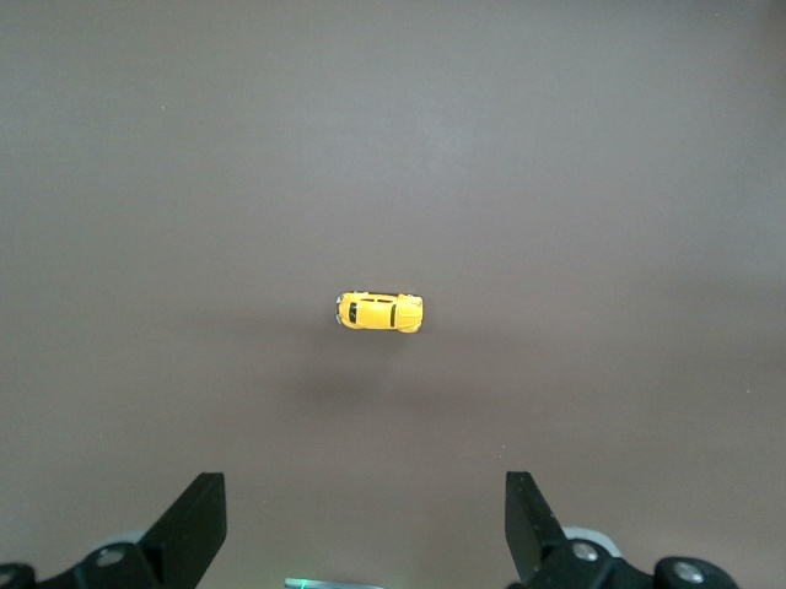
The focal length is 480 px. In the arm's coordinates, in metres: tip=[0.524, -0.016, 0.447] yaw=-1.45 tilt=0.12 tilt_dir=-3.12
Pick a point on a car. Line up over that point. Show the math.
Car: pixel (378, 312)
Where the gripper would land: (392, 273)
Gap right in the picture ≈ -0.018 m
Gap up in the picture ≈ -0.042 m
Picture right, in the arm's axes = (cos(yaw), sin(yaw)) = (cos(-1.45), sin(-1.45)) = (0.121, -0.993)
Picture up, in the arm's axes = (-sin(yaw), cos(yaw)) = (0.993, 0.121)
Move = gap right × picture right + gap up × picture up = -0.018 × (0.121, -0.993) + (-0.042) × (0.993, 0.121) = (-0.044, 0.013) m
New position = tip + move = (0.524, -0.016) + (-0.044, 0.013) = (0.480, -0.003) m
Distance to move = √((-0.044)² + 0.013²) = 0.046 m
Already lined up (within 0.02 m)? 0.046 ≥ 0.02, so no
